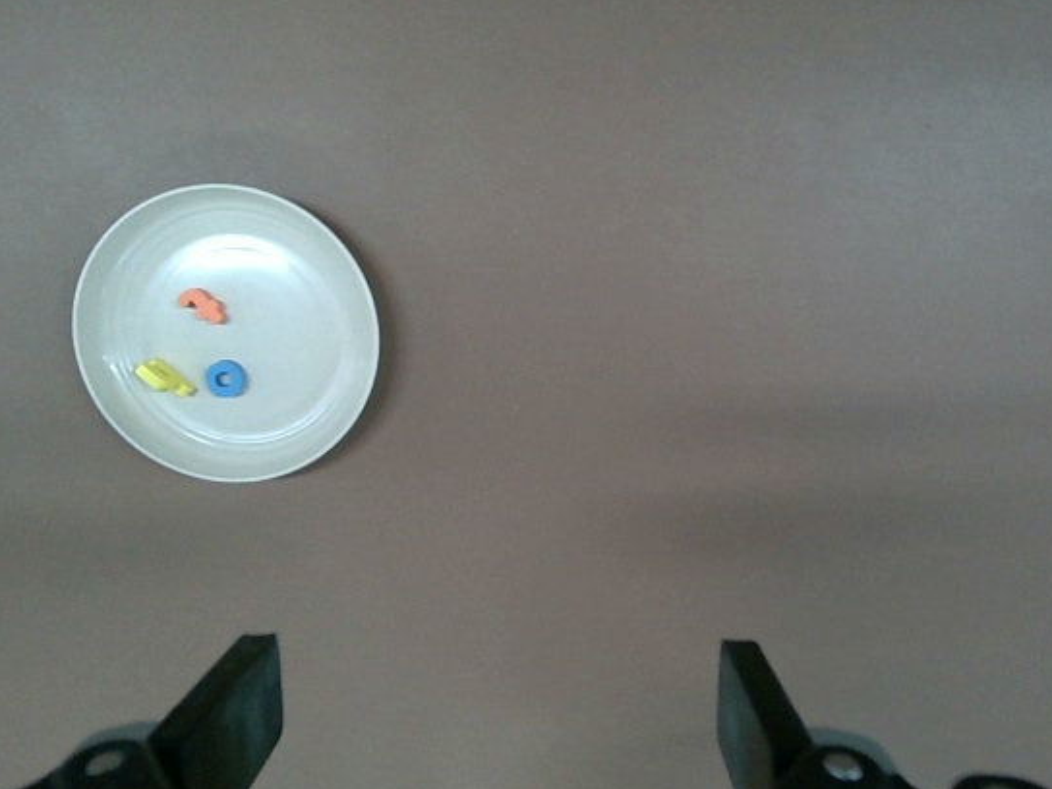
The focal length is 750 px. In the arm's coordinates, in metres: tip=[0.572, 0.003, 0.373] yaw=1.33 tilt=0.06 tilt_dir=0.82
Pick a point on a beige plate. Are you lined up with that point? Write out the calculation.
Beige plate: at (327, 420)
Spot straight below the gripper: (510, 393)
Error right in the image ≈ -0.125 m
Error up in the image ≈ -0.014 m
Image right, in the arm's axes = (cos(yaw), sin(yaw)) = (cos(1.33), sin(1.33)) = (0.238, 0.971)
Image up, in the arm's axes = (-sin(yaw), cos(yaw)) = (-0.971, 0.238)
Move = error right * image right + error up * image up = -0.125 * (0.238, 0.971) + (-0.014) * (-0.971, 0.238) = (-0.016, -0.125) m
Goal = tip + move = (0.572, 0.003) + (-0.016, -0.125) = (0.556, -0.122) m
Length of the move = sqrt((-0.016)^2 + (-0.125)^2) = 0.126 m
Lined up (within 0.02 m)? 0.126 >= 0.02, so no
